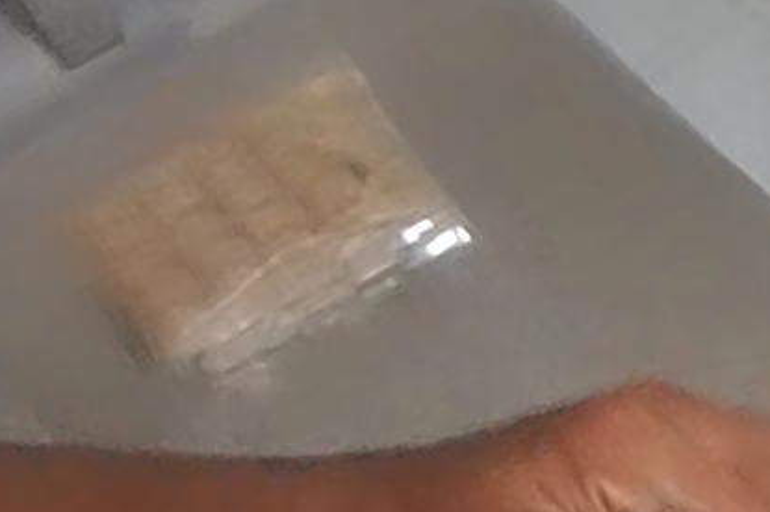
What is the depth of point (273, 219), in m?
0.82
